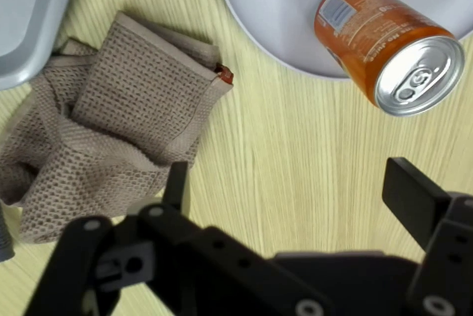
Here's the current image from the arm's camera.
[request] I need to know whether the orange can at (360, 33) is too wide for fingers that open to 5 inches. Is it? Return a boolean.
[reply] False
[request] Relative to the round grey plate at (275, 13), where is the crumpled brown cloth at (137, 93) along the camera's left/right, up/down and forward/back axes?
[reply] Left: 4.1 inches; down: 2.5 inches; back: 0.5 inches.
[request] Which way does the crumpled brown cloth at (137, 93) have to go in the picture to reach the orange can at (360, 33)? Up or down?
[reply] Up.
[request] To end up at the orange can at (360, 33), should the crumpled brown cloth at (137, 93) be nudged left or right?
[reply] Right.
